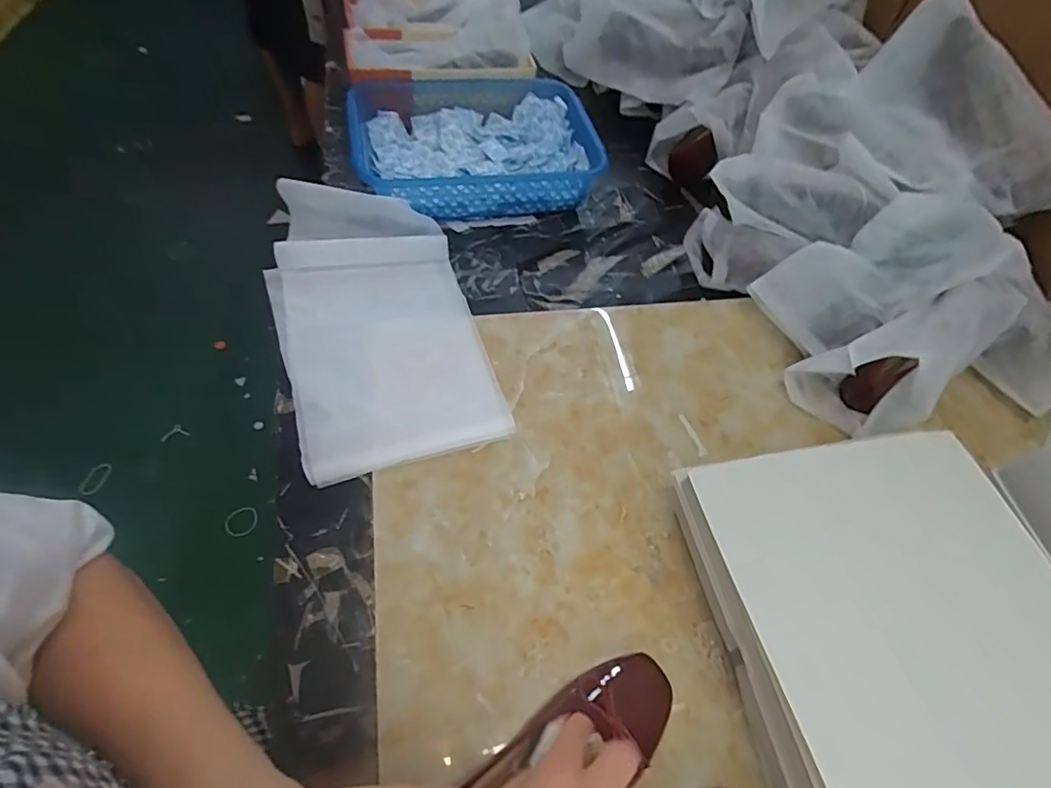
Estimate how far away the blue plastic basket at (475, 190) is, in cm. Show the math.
Edge pixels: (349, 152), (605, 147)
Physical span ≈ 37.8 cm
Span in pixels = √((605 - 349)² + (152 - 147)²) = 256 px
Focal length ≈ 540 px
Depth = focal length × physical span / span in pixels = 540 × 37.8 / 256 = 79.7 cm
